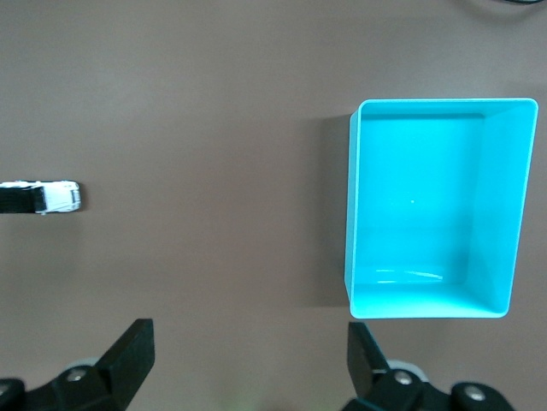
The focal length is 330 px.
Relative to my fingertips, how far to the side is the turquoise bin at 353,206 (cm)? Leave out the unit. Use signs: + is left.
-13.0

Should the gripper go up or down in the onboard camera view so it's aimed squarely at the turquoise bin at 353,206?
up

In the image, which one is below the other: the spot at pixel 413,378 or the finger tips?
the spot at pixel 413,378

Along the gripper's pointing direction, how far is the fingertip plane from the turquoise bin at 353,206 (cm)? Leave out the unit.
33.3

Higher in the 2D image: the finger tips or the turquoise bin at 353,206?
the turquoise bin at 353,206

